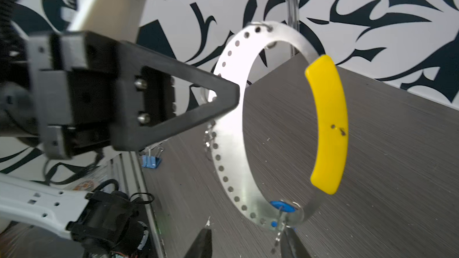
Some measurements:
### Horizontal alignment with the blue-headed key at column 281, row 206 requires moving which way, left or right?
right

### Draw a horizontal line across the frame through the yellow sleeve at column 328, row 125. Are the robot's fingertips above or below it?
below

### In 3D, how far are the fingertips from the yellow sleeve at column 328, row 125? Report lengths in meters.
approx. 0.078 meters

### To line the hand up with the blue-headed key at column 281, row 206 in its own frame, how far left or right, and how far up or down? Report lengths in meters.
0.026 meters to the right, 0.023 meters down

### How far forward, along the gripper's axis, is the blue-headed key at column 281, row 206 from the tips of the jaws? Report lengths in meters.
approx. 0.038 meters

